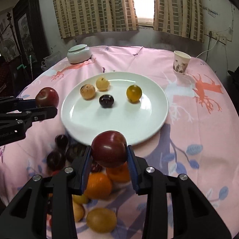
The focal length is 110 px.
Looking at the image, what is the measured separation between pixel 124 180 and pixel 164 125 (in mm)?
145

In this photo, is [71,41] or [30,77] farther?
[30,77]

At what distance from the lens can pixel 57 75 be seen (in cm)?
45.6

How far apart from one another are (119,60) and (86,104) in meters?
0.320

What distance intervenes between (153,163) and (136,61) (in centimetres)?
43.3

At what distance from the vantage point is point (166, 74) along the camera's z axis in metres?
0.378

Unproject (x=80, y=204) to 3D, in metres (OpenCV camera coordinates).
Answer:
(-0.060, 0.138, 0.137)

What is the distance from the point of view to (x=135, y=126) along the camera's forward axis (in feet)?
0.773

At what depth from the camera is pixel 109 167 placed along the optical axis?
0.359 ft

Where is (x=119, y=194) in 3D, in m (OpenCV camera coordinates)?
(0.003, 0.123, 0.157)

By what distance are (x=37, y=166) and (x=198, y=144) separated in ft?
1.150

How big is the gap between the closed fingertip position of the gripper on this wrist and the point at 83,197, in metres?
0.094

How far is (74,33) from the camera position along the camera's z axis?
0.906m

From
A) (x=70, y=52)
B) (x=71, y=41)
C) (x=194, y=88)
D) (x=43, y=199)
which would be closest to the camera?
(x=43, y=199)

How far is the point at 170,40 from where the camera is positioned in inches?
31.52

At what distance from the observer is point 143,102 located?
0.280m

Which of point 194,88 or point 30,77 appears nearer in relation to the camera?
point 194,88

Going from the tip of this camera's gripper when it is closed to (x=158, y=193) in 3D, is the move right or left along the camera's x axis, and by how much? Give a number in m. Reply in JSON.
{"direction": "right", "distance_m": 0.033}

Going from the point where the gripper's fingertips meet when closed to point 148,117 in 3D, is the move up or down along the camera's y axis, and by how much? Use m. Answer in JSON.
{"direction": "up", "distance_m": 0.041}

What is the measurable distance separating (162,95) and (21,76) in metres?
2.103

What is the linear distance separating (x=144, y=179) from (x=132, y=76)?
309 millimetres

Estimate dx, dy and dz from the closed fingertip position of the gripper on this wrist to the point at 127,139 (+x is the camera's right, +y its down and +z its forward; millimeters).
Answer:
(26, 0, 87)

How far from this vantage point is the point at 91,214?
0.374 ft

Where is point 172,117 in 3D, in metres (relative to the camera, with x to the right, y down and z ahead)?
(0.126, -0.005, 0.249)

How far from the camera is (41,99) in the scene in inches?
5.09

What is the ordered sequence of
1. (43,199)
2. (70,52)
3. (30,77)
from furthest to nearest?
(30,77) → (70,52) → (43,199)
